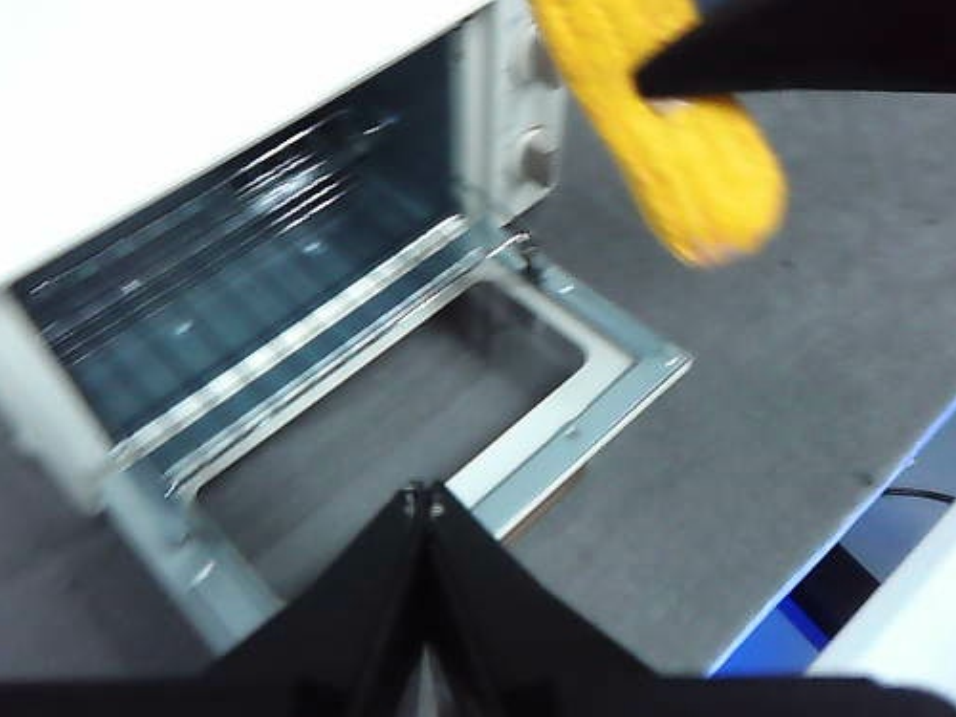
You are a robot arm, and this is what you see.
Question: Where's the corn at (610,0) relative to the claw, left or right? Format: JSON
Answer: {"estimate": "right"}

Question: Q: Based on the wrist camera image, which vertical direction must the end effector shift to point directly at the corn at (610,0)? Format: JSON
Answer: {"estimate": "up"}

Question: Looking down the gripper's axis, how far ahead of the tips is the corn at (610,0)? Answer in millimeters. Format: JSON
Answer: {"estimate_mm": 82}

